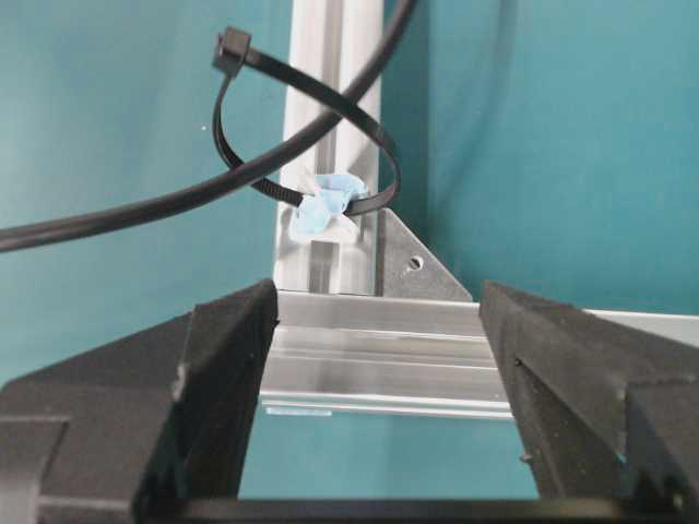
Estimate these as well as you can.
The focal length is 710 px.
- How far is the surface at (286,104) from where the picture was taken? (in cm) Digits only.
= 25.8
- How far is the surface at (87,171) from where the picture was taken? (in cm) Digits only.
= 24.4
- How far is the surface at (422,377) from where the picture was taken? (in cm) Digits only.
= 20.0
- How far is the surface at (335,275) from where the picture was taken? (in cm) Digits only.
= 20.9
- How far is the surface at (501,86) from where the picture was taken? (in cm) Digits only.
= 26.8
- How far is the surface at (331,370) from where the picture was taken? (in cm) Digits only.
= 19.8
